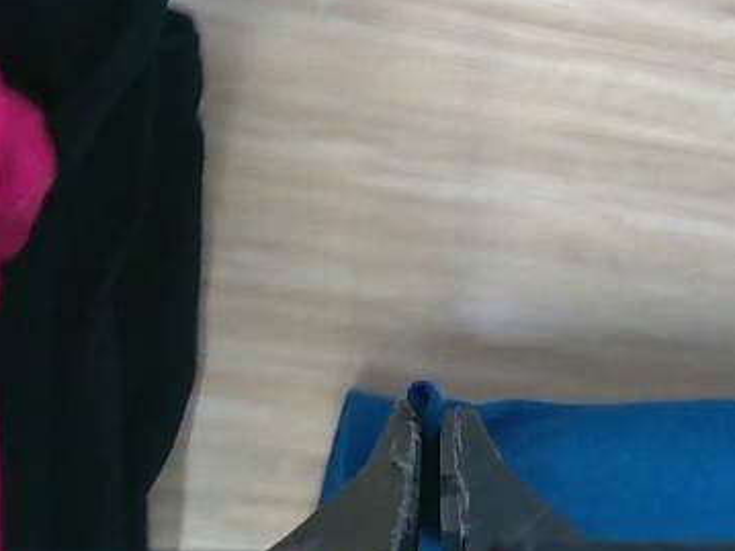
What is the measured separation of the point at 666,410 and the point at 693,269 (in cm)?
4.0

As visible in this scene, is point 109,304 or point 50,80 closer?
point 50,80

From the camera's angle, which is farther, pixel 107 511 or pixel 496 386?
pixel 496 386

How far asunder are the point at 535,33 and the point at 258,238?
8.6 centimetres

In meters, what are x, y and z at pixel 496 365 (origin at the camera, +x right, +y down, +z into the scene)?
(0.033, 0.023, 0.202)

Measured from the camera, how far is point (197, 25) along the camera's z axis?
201 millimetres

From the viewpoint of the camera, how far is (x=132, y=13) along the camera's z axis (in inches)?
5.90

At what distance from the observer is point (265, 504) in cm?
20.2

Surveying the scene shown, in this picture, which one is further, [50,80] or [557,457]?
[557,457]

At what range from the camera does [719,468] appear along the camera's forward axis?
0.18m

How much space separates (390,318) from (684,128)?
9.0cm

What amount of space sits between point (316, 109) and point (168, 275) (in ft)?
0.17

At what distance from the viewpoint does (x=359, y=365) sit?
0.20 meters

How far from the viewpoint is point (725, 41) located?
20.2 centimetres

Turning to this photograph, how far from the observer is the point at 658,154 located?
0.663 feet

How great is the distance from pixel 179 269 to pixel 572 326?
9.7 centimetres

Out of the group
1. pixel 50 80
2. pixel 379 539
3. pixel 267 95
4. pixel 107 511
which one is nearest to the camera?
pixel 379 539

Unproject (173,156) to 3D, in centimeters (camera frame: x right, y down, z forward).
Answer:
(-4.4, -2.7, 18.9)

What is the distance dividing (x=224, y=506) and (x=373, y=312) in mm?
61

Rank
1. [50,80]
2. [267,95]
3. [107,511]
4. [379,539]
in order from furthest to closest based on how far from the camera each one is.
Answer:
[267,95] > [107,511] > [50,80] > [379,539]

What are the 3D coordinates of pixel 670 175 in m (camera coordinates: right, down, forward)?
(0.078, -0.026, 0.202)

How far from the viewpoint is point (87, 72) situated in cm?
15.1

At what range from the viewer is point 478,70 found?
0.20m
